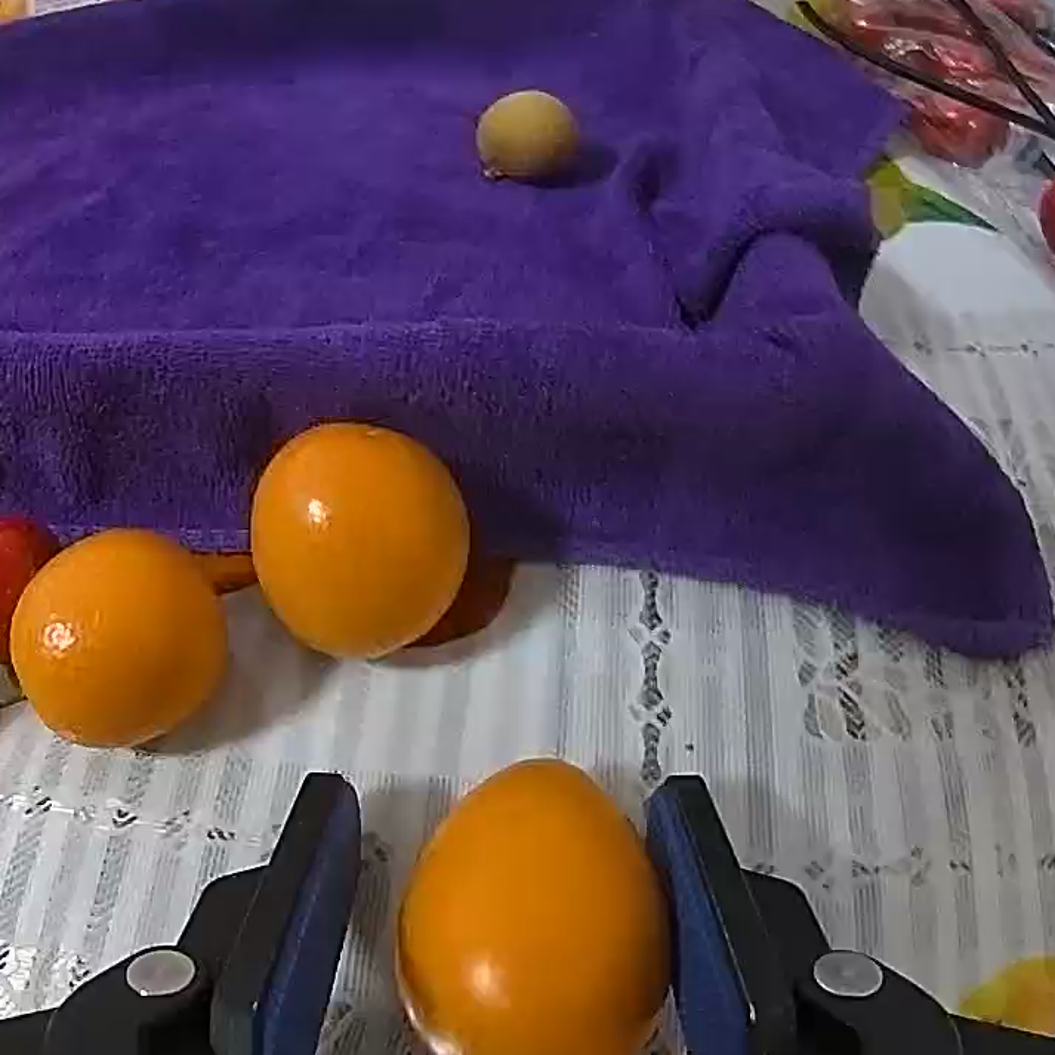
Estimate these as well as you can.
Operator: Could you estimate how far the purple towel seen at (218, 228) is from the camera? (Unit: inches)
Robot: 8.3 inches, roughly.
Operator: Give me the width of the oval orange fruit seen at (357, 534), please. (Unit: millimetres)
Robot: It's about 31 millimetres across.
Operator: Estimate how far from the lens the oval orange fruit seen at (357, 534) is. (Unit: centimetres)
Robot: 12.3 centimetres from the camera.
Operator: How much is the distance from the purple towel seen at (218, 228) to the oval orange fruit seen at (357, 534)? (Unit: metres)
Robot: Around 0.130 metres, point to point.
